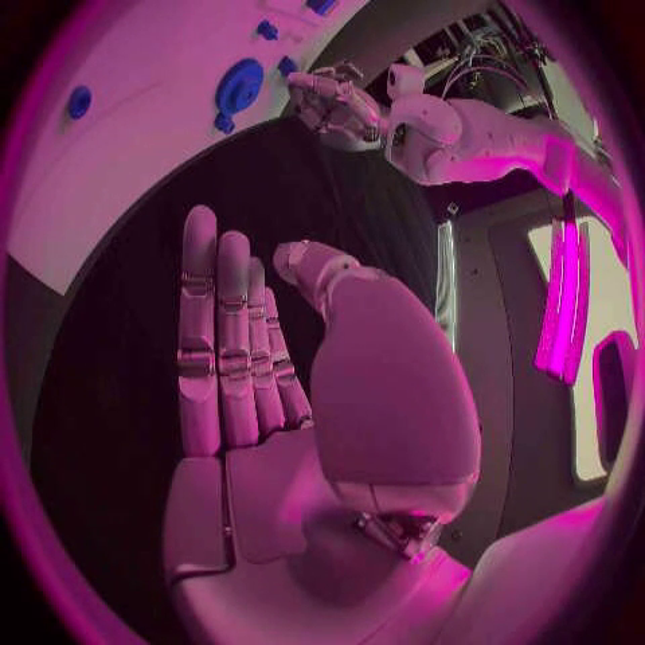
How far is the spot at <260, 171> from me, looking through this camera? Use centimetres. ~26.0 centimetres
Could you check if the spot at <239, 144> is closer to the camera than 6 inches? No
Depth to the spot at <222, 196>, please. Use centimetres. ~22.3 centimetres
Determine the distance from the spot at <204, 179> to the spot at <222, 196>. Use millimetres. ~35 millimetres
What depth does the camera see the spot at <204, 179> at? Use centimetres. ~20.0 centimetres
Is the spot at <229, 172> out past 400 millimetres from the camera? No
